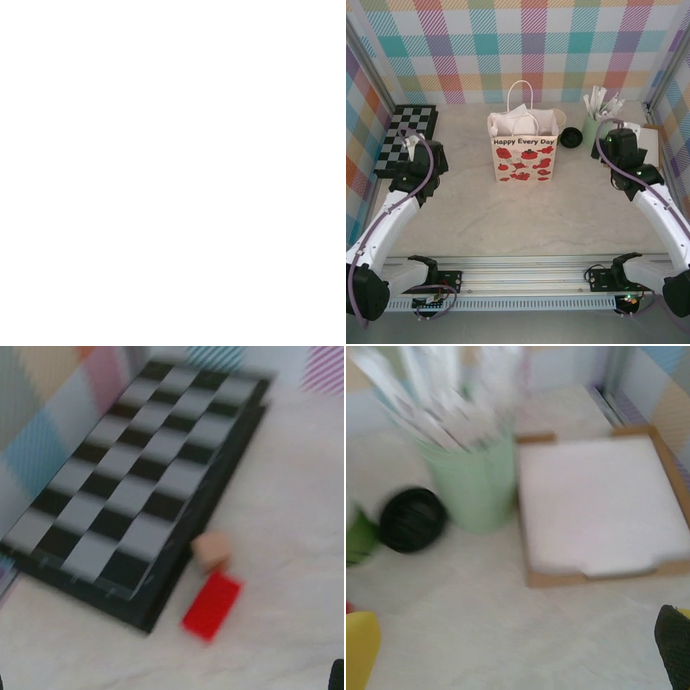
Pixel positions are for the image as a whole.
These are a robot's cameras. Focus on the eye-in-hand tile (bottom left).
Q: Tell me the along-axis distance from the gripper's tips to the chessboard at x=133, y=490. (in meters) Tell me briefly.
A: Looks like 0.283 m.
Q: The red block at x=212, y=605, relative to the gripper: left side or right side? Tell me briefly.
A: The red block at x=212, y=605? right.
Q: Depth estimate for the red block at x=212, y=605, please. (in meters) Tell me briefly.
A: Close to 0.306 m.
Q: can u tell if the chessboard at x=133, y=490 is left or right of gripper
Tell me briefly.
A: Left, that's it.
